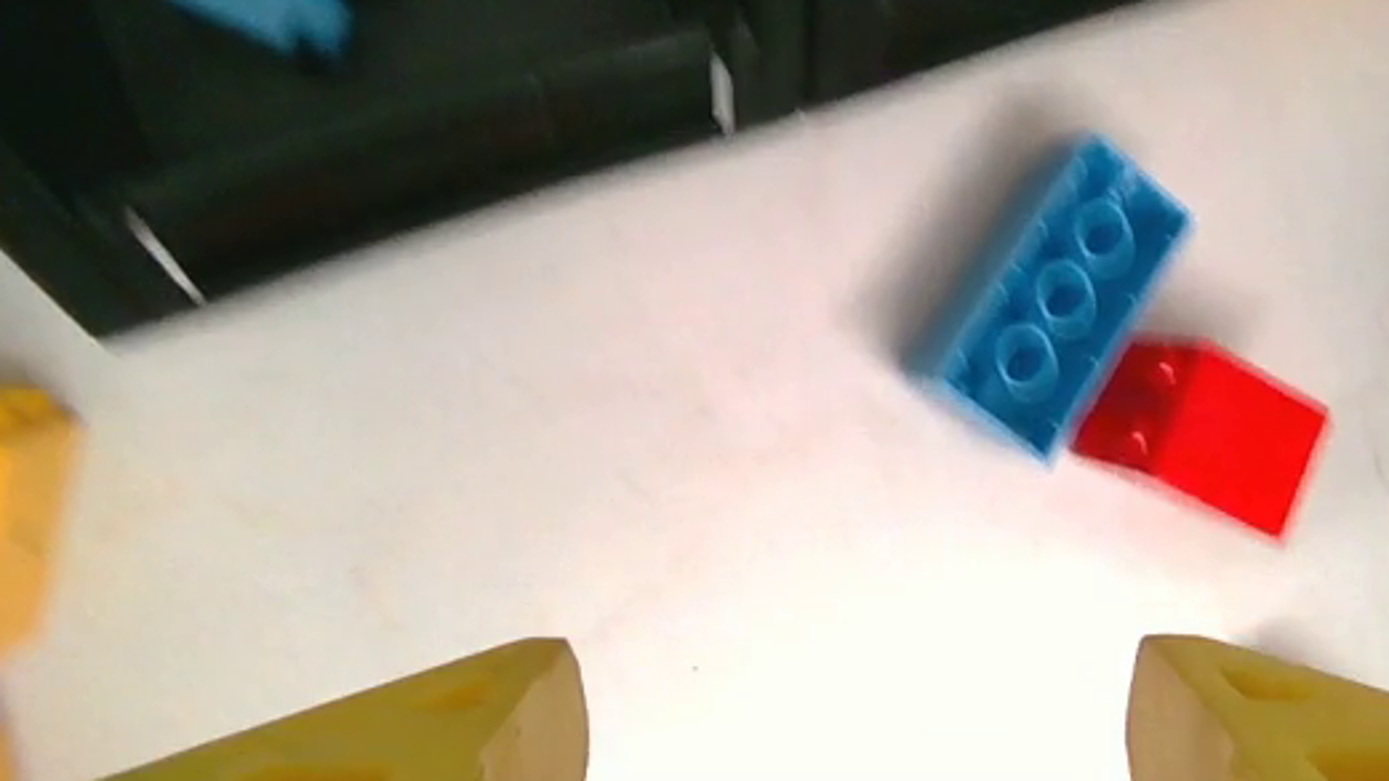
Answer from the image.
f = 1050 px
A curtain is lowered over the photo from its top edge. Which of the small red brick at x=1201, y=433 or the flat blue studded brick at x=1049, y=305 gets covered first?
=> The flat blue studded brick
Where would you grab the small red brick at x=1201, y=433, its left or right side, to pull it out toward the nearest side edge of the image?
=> Right
